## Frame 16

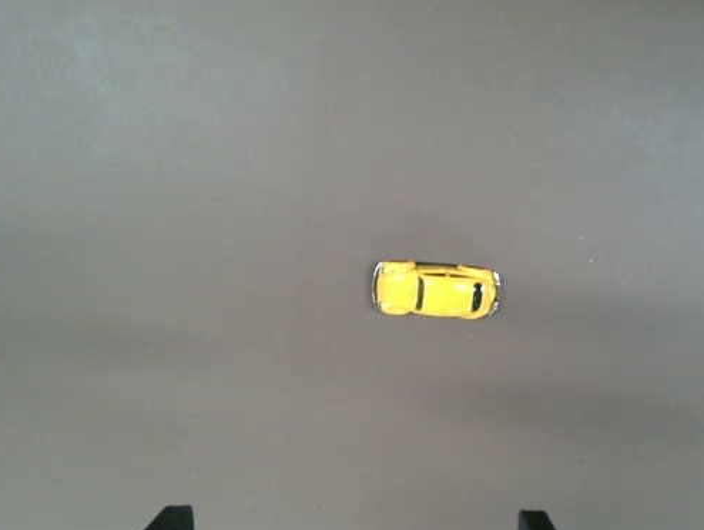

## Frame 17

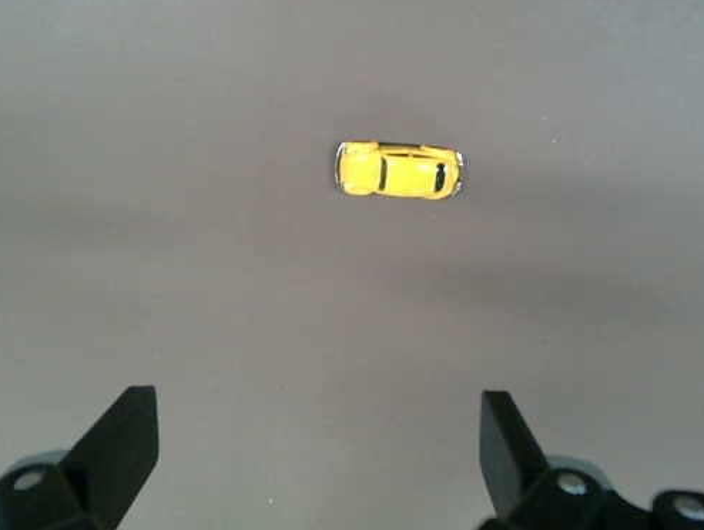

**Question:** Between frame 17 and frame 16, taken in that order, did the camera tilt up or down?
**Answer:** Up

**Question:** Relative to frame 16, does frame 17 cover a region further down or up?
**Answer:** Down

